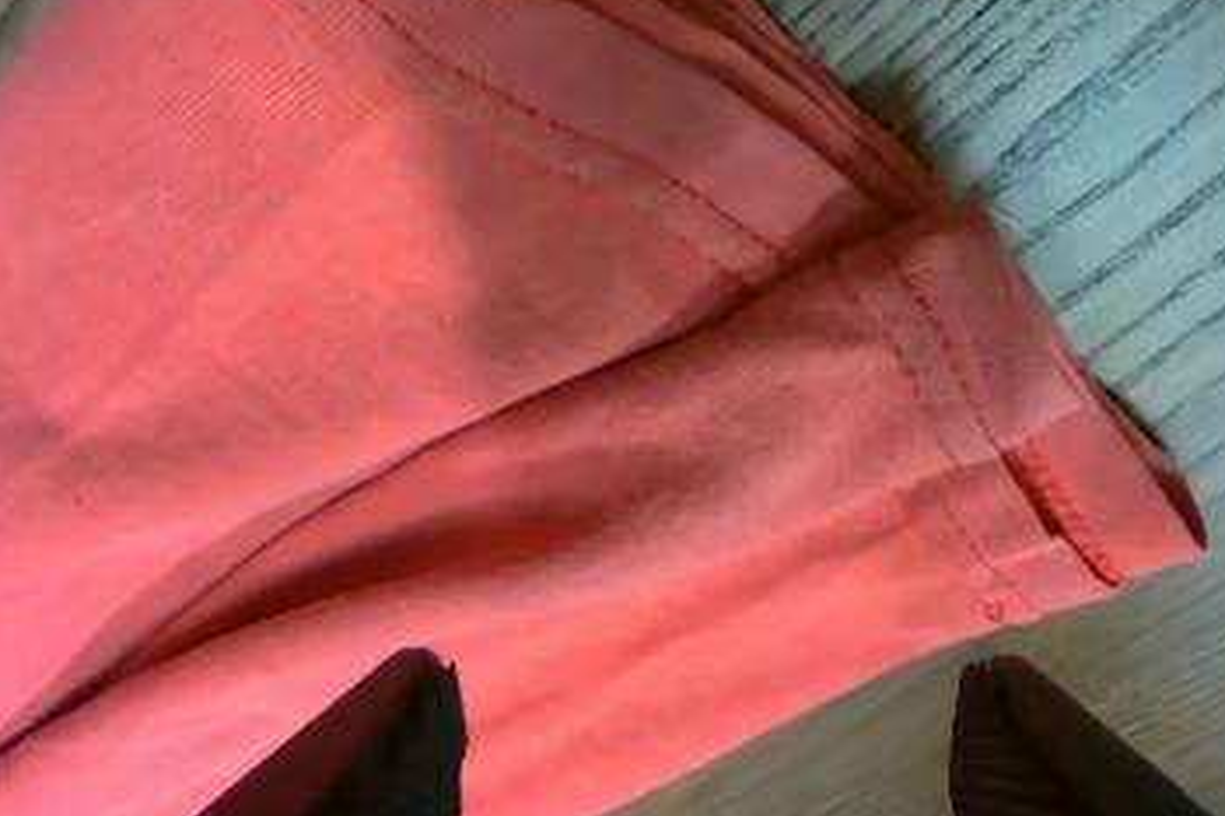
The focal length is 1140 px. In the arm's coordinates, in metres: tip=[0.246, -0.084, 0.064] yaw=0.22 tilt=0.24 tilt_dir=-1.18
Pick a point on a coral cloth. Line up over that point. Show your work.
Coral cloth: pixel (421, 316)
Spot straight below the gripper: (685, 263)
Offset right in the picture ≈ -0.035 m
Offset up in the picture ≈ -0.008 m
Picture right, in the arm's axes = (cos(yaw), sin(yaw)) = (cos(0.22), sin(0.22)) = (0.976, 0.218)
Picture up, in the arm's axes = (-sin(yaw), cos(yaw)) = (-0.218, 0.976)
Move = offset right × picture right + offset up × picture up = -0.035 × (0.976, 0.218) + (-0.008) × (-0.218, 0.976) = (-0.032, -0.015) m
Target = tip + move = (0.246, -0.084) + (-0.032, -0.015) = (0.214, -0.099) m
Distance to move = √((-0.032)² + (-0.015)²) = 0.035 m
Lined up before moving (within 0.02 m)? 0.035 ≥ 0.02, so no
